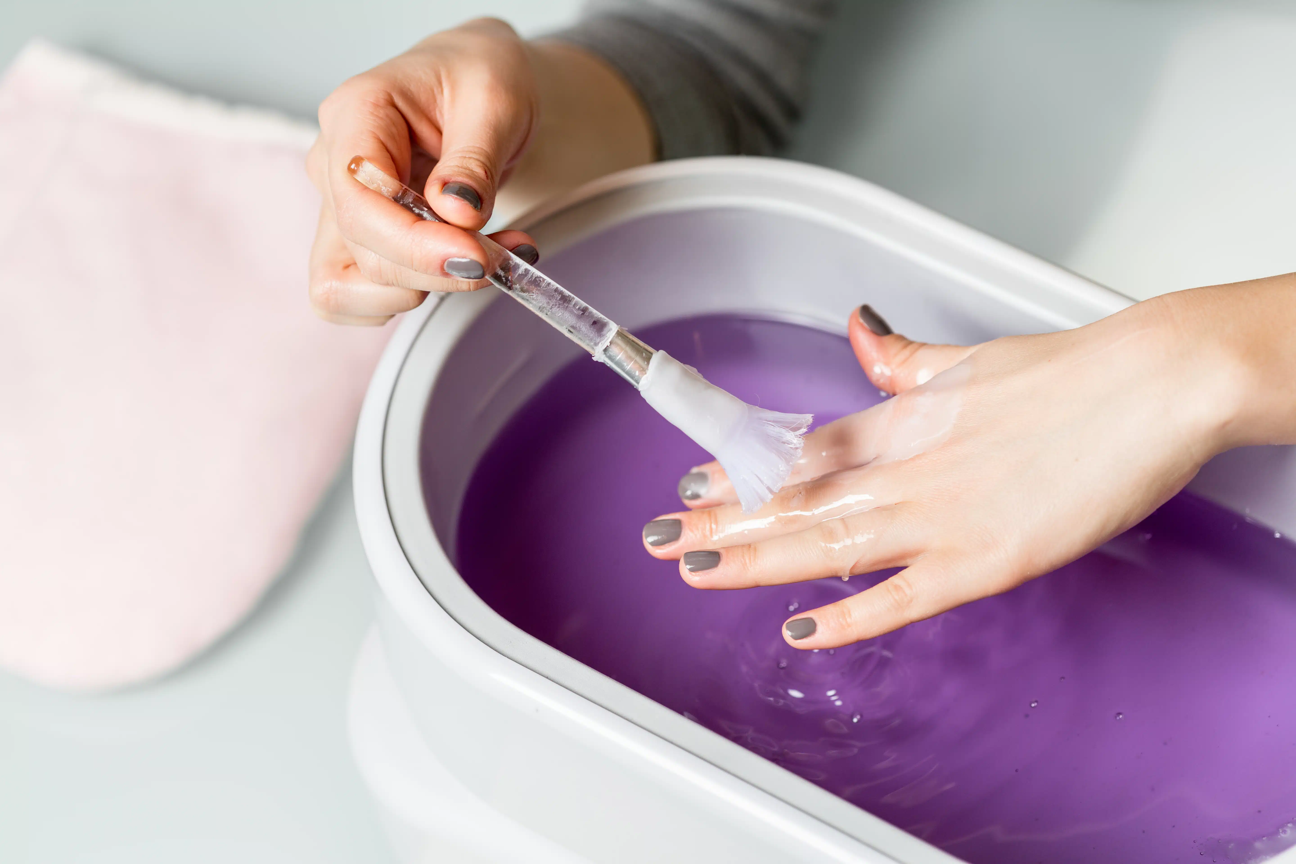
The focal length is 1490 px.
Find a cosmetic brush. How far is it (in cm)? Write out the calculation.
Position in the image: (639, 363)
Opposite edges: (351, 161), (787, 472)
Size in pixels = √((787 − 351)² + (472 − 161)²) = 536 px
True size ≈ 15.4 cm
Distance = focal length × true size ÷ size in pixels = 1490 × 15.4 ÷ 536 = 42.8 cm
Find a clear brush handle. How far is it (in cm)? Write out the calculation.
Position in the image: (521, 279)
Opposite edges: (353, 160), (646, 369)
Size in pixels = √((646 − 353)² + (369 − 160)²) = 360 px
True size ≈ 10.4 cm
Distance = focal length × true size ÷ size in pixels = 1490 × 10.4 ÷ 360 = 43.0 cm
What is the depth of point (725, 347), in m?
0.55
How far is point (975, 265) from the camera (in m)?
0.48
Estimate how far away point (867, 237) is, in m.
0.50
